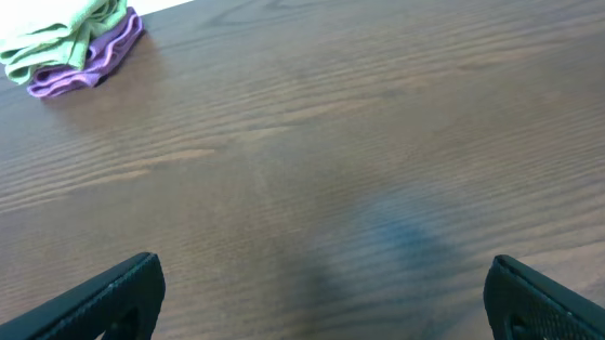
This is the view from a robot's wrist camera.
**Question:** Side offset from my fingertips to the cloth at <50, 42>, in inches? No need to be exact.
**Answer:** 11 in left, roughly.

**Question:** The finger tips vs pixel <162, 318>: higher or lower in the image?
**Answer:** In the image, the finger tips appear higher than pixel <162, 318>.

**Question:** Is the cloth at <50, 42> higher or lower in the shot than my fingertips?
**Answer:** The cloth at <50, 42> is higher in the shot.

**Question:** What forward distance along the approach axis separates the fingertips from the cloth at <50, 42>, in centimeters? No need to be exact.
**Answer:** The cloth at <50, 42> is 31 cm ahead.

